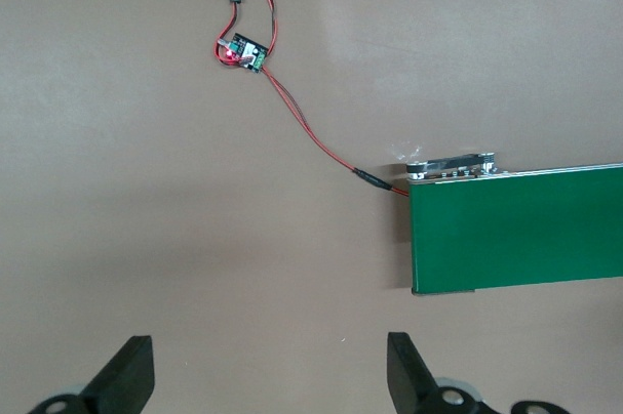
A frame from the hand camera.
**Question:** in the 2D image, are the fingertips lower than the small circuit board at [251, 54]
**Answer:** yes

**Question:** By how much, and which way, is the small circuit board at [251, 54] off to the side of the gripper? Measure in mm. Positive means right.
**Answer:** -51

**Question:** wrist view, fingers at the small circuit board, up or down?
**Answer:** up

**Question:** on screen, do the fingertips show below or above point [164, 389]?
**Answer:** above

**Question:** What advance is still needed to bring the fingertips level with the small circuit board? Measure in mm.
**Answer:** 383

